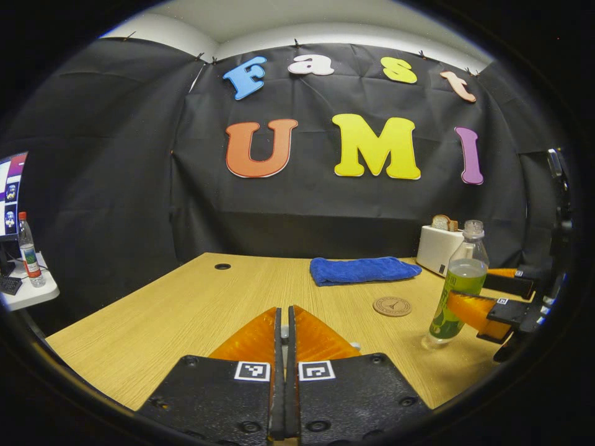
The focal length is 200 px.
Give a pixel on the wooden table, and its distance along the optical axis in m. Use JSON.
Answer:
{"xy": [165, 310], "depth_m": 0.290}

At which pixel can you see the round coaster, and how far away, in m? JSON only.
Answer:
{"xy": [391, 306], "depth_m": 0.352}

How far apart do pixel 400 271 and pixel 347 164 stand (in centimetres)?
46.0

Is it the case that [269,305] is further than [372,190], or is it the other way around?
[372,190]

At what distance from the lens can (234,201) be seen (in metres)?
0.760

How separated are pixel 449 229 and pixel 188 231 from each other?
104.3cm

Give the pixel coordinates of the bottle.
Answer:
(460, 285)

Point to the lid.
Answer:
(285, 332)

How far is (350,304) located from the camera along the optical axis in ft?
1.265

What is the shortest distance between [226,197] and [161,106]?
66.3 cm

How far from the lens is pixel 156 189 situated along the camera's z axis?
2.314ft

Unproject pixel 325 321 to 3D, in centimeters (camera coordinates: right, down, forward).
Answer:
(5.5, 20.6, 32.1)

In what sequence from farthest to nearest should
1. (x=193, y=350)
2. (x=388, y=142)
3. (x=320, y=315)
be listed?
(x=388, y=142) → (x=320, y=315) → (x=193, y=350)

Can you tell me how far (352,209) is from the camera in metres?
0.692

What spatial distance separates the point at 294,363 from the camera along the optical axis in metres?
0.073

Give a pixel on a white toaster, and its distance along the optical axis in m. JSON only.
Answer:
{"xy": [438, 248], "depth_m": 0.500}

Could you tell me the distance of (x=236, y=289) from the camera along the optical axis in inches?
17.45

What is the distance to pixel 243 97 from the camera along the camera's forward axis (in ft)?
2.536

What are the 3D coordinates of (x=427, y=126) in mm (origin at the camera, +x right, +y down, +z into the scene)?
(556, -457, 601)

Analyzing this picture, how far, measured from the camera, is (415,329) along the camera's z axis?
0.843 feet

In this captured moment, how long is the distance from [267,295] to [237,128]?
78.7cm

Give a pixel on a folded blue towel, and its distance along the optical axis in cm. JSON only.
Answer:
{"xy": [364, 270], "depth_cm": 53.1}

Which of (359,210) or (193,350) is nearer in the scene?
(193,350)
